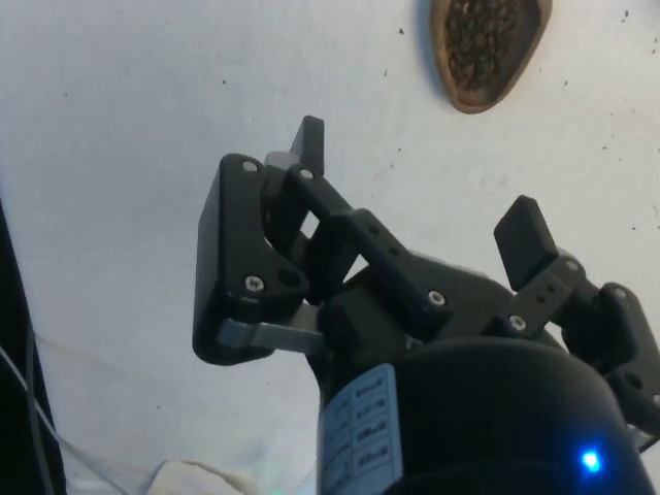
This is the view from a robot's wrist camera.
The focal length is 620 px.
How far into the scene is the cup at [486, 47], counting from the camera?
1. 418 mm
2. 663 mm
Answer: 1
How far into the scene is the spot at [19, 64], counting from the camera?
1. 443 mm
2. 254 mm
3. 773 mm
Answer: 1
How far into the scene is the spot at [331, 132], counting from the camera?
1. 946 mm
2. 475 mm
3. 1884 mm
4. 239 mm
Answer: 2
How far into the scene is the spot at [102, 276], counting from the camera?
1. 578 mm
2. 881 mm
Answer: 1
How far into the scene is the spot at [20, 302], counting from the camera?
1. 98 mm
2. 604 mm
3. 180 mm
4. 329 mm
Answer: 2
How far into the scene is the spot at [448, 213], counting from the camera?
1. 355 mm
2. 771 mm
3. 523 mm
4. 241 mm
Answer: 3
